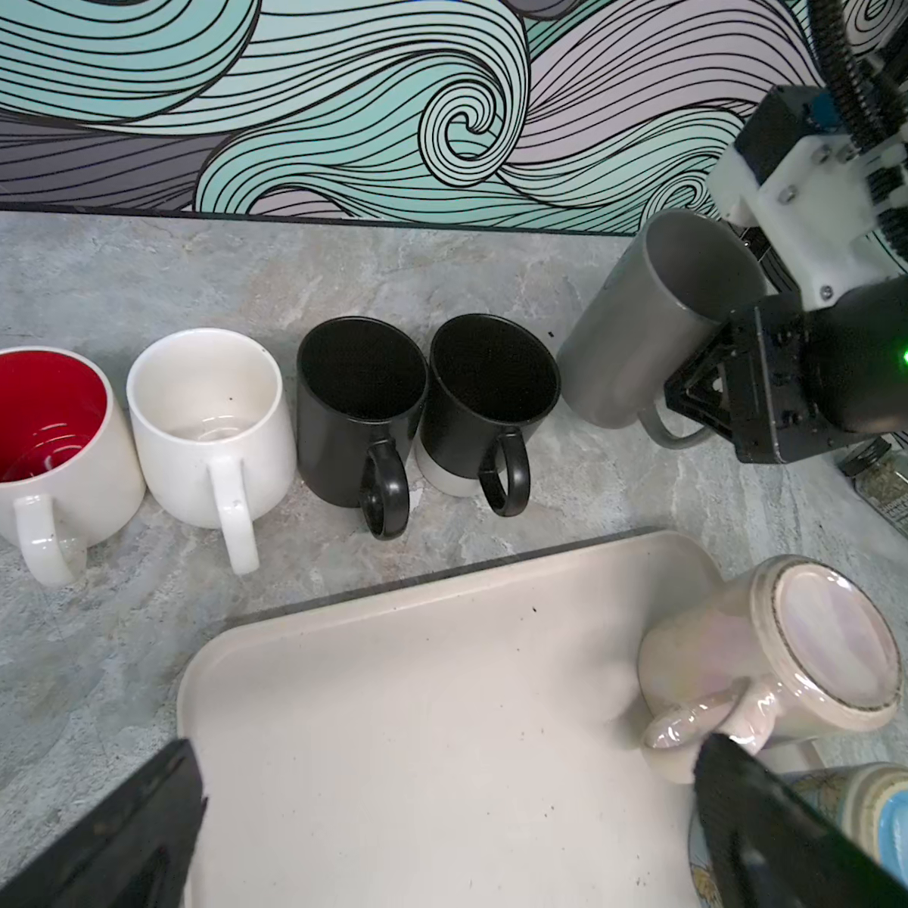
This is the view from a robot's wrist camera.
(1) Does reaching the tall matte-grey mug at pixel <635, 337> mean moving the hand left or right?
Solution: right
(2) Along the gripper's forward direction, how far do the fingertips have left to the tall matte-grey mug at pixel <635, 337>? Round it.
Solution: around 22cm
